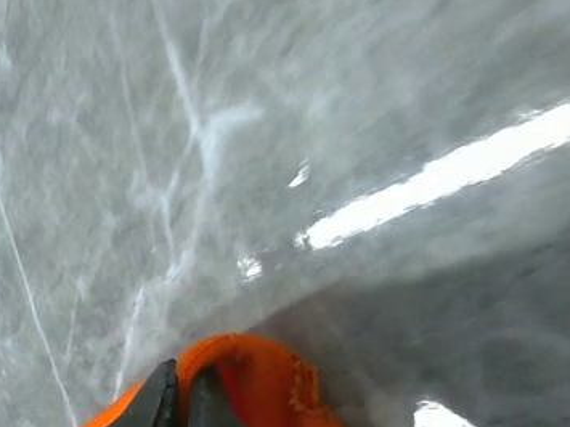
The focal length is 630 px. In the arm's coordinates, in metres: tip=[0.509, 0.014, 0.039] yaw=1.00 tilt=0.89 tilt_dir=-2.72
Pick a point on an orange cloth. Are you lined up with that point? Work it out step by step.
Orange cloth: at (270, 386)
Spot straight below the gripper: (254, 344)
Offset right in the image ≈ 0.015 m
Offset up in the image ≈ -0.001 m
Image right, in the arm's axes = (cos(yaw), sin(yaw)) = (cos(1.00), sin(1.00)) = (0.540, 0.841)
Image up, in the arm's axes = (-sin(yaw), cos(yaw)) = (-0.841, 0.540)
Move = offset right × image right + offset up × image up = 0.015 × (0.540, 0.841) + (-0.001) × (-0.841, 0.540) = (0.009, 0.012) m
Target = tip + move = (0.509, 0.014) + (0.009, 0.012) = (0.518, 0.026) m
Length of the move = √(0.009² + 0.012²) = 0.015 m
Lined up (within 0.02 m)? 0.015 < 0.02, so yes
